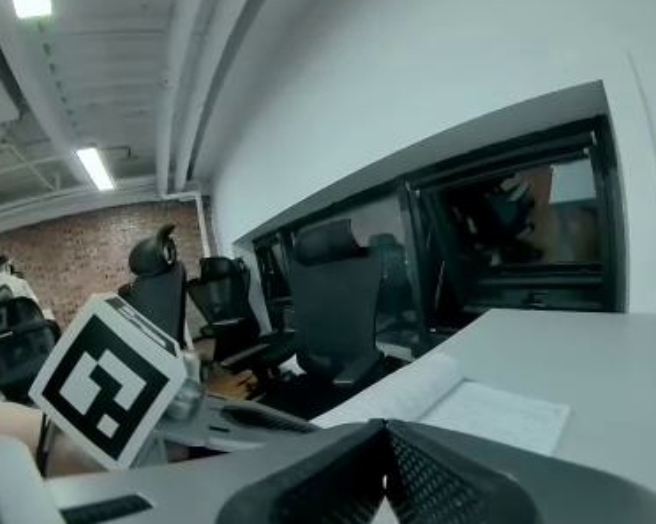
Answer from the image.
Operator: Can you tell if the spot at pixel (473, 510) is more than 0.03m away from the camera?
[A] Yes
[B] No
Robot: [A] Yes
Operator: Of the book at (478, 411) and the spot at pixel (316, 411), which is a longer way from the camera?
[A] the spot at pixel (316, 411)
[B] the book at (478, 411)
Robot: [A] the spot at pixel (316, 411)
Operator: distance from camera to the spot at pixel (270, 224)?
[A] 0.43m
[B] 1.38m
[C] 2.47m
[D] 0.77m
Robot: [C] 2.47m
